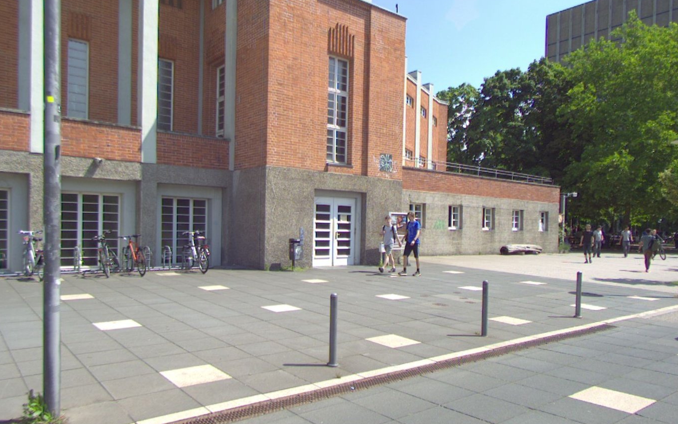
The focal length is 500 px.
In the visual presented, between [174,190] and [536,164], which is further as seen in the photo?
[536,164]

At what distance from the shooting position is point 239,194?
53.3ft

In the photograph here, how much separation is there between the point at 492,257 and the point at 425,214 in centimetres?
366

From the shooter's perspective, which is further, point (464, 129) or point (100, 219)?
point (464, 129)

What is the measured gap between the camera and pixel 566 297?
1141 centimetres

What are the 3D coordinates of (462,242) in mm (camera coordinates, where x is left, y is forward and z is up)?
(-6312, 26142, -1538)

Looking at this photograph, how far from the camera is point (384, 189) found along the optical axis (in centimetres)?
1831

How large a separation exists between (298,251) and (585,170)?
104ft

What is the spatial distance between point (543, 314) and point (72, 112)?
15099 millimetres

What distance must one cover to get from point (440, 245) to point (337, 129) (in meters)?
10.0

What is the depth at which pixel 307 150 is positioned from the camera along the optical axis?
1607 cm

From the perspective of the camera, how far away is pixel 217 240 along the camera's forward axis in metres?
16.7

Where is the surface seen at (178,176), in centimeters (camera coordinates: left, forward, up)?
(504, 1536, 109)

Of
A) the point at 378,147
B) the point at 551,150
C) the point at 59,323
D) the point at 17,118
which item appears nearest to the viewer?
the point at 59,323

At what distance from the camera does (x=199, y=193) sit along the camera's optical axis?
1631 centimetres

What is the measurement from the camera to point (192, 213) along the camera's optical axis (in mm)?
16536

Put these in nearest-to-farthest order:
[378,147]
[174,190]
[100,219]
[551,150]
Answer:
1. [100,219]
2. [174,190]
3. [378,147]
4. [551,150]

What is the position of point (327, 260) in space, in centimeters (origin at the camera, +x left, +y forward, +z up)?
(39, 1704, -160)

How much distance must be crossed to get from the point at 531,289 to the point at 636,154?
101ft

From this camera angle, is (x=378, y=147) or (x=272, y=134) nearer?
(x=272, y=134)

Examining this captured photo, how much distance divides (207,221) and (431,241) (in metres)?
11.8

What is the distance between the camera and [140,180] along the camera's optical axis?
14588 mm

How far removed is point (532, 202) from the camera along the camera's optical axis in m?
30.6
